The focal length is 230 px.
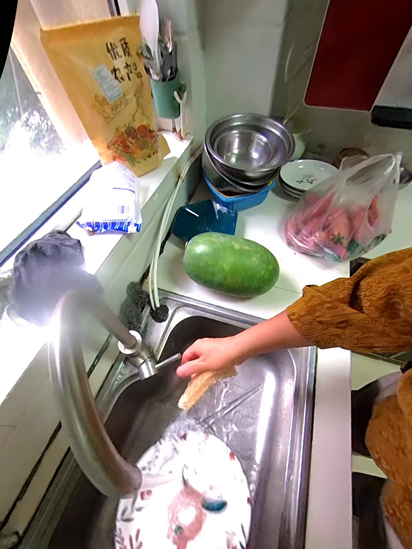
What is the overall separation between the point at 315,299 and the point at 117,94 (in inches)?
22.27

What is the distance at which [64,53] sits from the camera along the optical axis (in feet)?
1.353

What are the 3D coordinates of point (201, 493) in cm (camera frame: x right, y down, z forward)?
(-0.8, 35.2, 39.0)

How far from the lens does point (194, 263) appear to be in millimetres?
546

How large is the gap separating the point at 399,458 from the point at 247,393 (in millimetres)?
337

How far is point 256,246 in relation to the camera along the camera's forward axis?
1.843 ft

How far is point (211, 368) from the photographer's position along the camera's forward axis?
1.394ft

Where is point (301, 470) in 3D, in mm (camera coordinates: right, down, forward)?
(176, 360, 442)

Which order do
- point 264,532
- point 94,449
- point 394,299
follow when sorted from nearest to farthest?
point 94,449 → point 394,299 → point 264,532

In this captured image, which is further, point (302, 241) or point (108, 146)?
point (302, 241)

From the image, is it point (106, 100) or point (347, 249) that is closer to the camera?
point (106, 100)

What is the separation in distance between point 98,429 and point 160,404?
52.4 cm

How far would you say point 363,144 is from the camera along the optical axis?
93.5cm

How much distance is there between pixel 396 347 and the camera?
11.64 inches

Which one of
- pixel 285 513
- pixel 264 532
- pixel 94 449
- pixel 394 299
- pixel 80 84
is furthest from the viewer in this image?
pixel 264 532

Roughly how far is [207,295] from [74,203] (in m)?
0.387

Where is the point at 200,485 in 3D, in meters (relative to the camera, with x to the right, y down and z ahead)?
(-0.010, 0.347, 0.399)

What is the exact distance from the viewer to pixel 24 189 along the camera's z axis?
1064 mm

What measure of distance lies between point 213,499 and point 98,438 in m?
0.319

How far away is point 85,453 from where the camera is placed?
0.569 feet

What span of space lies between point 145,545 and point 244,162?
2.811 ft

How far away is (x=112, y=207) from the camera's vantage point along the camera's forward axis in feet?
1.704
